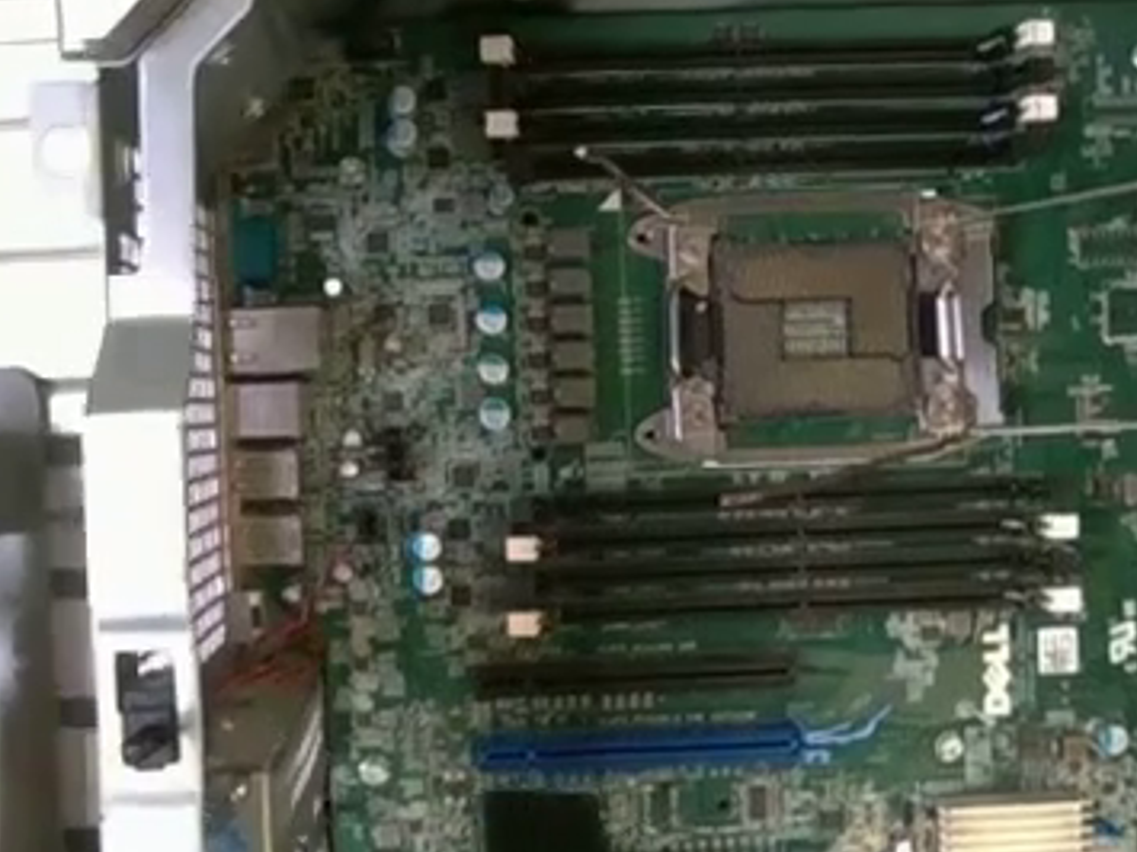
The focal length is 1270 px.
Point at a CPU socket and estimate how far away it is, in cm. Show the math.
Pixel: (824, 315)
Edge pixels: (667, 334), (984, 323)
Span in pixels = sqrt((984 - 667)**2 + (334 - 323)**2) = 317 px
Real span ~ 8.8 cm
Distance = focal length * real span / span in pixels = 1270 * 8.8 / 317 = 35.3 cm
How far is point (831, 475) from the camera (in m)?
0.356
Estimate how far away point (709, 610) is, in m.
0.357
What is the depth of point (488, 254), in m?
0.349
